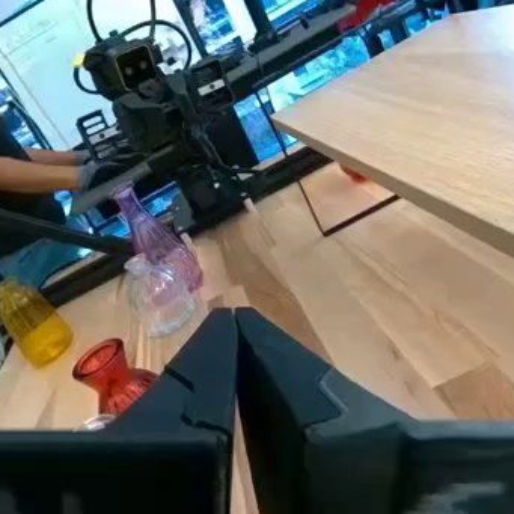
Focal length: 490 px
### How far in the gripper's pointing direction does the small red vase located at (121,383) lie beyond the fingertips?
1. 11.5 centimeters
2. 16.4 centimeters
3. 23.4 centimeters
2.

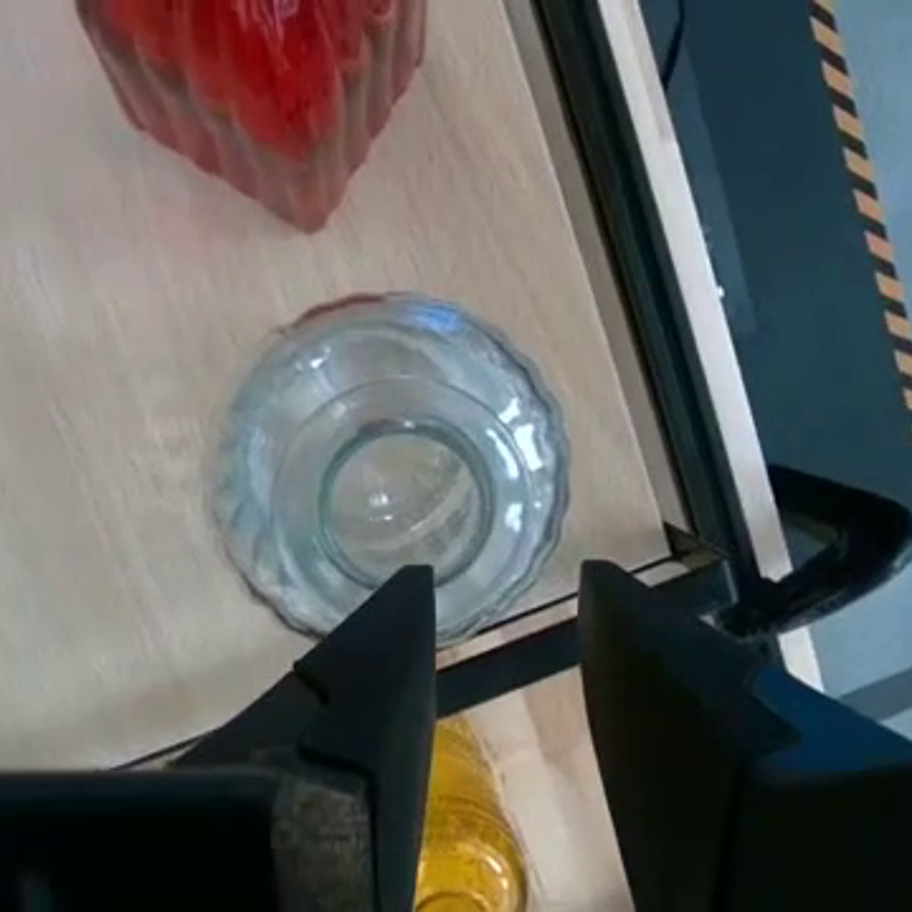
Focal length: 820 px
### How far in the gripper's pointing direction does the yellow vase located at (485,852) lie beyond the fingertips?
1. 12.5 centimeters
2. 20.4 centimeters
1.

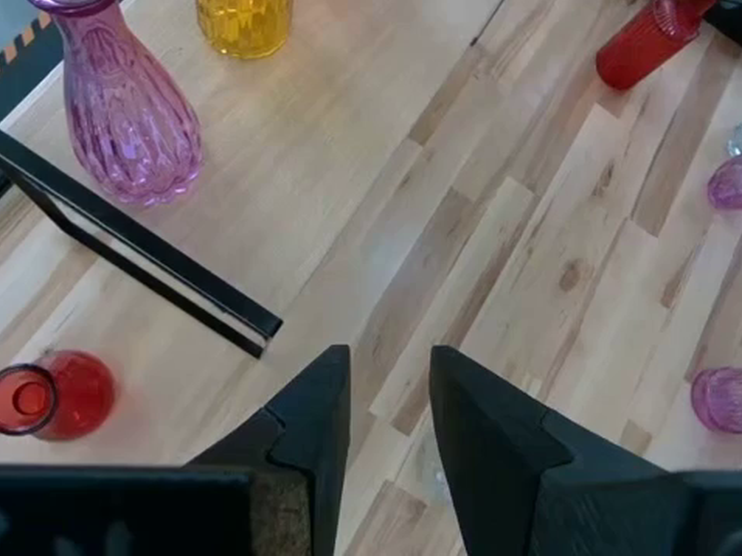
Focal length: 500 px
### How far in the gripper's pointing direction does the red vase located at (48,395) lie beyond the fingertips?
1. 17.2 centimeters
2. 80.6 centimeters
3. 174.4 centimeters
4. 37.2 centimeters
1.

